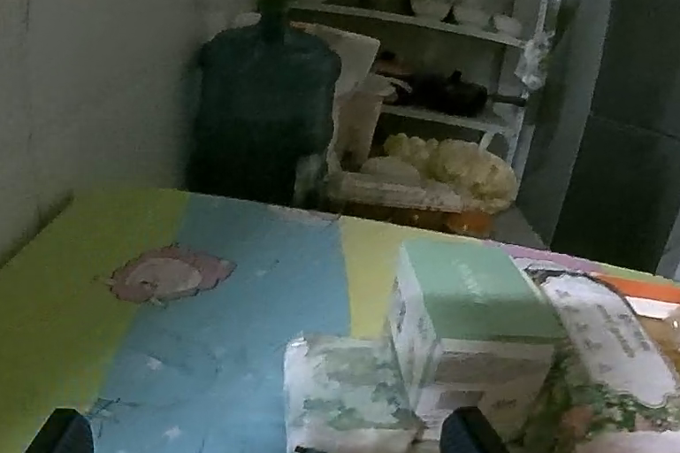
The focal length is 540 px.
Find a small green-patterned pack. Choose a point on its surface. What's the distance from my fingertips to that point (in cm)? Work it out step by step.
Where the fingertips would meet: at (271, 408), depth ≈ 13.1 cm
Small green-patterned pack: at (340, 401), depth ≈ 23.5 cm
Ahead = object depth - fingertip depth = 23.5 - 13.1 = 10.4 cm
Right of the fingertips ≈ 3.1 cm
Down from the fingertips ≈ 2.5 cm
Straight-line distance = √(ahead² + right² + down²) = √(10.4² + 3.1² + 2.5²) = 11.1 cm
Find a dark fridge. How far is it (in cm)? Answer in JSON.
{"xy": [639, 111], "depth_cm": 158.1}
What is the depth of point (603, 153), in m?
1.69
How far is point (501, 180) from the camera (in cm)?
120.9
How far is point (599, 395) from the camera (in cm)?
19.9
